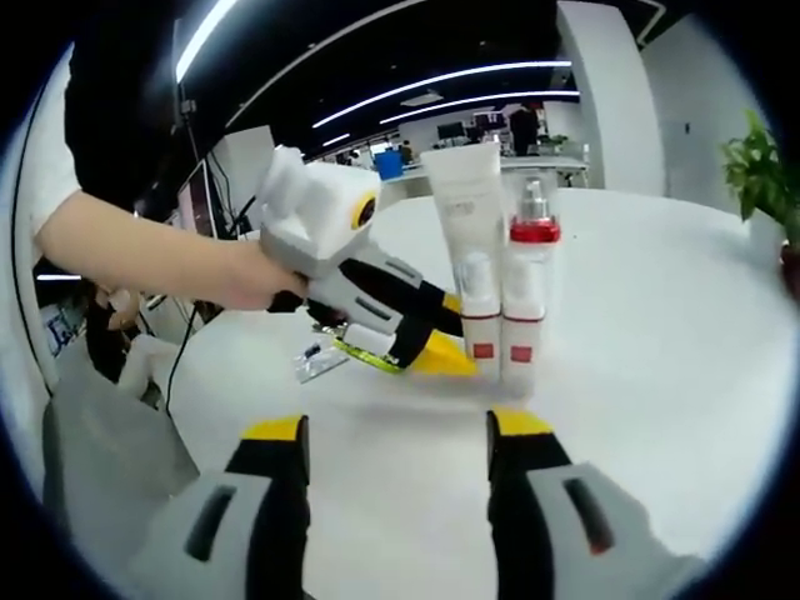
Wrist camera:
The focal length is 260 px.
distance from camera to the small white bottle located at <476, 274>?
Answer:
Approx. 15.5 centimeters.
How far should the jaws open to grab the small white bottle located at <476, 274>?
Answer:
Approx. 2.5 centimeters.
